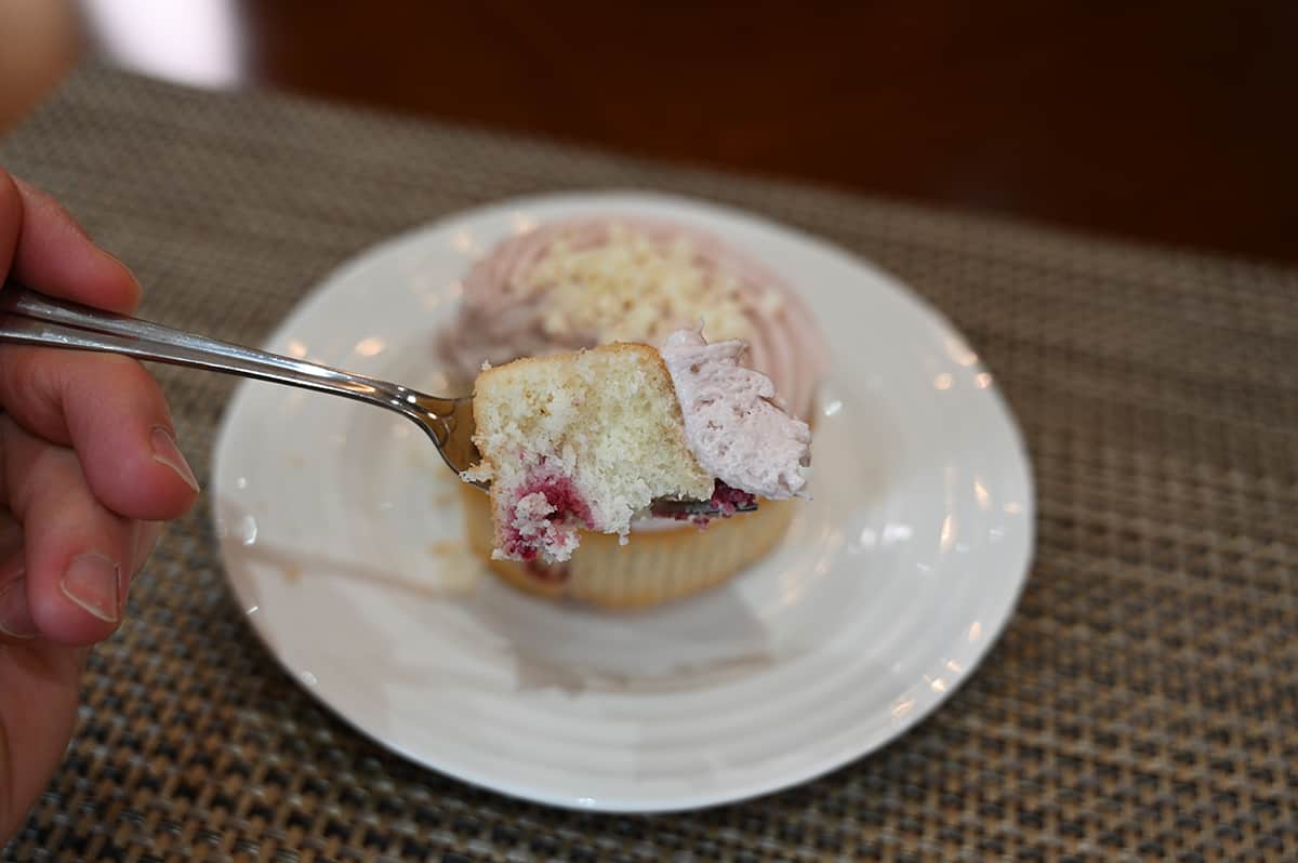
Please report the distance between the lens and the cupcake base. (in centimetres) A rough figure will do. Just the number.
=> 25
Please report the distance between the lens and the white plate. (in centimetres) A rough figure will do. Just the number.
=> 25
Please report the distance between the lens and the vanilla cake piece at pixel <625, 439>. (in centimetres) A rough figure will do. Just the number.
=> 21
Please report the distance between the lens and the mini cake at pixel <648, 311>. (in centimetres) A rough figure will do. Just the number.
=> 25
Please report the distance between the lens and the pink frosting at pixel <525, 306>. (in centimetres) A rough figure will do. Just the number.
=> 26
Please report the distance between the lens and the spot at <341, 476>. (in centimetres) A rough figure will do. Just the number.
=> 27
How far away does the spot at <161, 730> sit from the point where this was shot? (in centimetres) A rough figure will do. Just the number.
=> 23
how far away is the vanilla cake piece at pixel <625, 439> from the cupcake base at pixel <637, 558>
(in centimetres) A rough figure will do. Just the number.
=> 5
